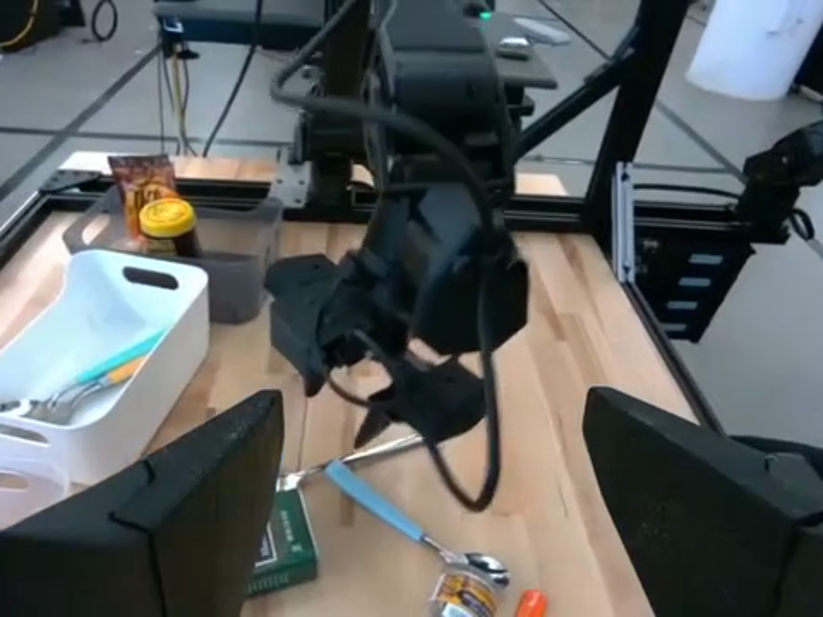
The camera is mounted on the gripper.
Query: Along the approach direction, how far is the can at <467, 592> past the fingertips? Tell me briefly.
Result: Around 16.2 cm forward.
Query: What vertical jog, in the end effector's frame, puts the fingertips in line with the can at <467, 592>? Answer in a sentence.
Result: Moving 21.9 cm down aligns it.
Query: In the photo, does the can at <467, 592> appear to the left of the hand? Reply YES or NO.
Result: NO
